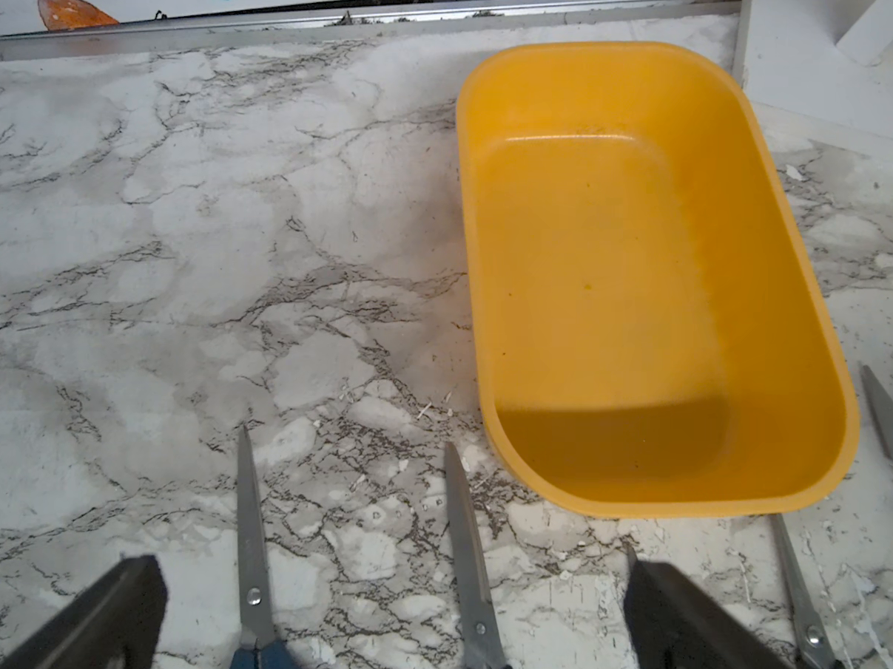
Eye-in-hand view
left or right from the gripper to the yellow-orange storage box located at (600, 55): right
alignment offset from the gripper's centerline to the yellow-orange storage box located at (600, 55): 4.8 in to the right, 3.0 in up
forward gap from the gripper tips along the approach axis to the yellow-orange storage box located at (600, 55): 10.4 in
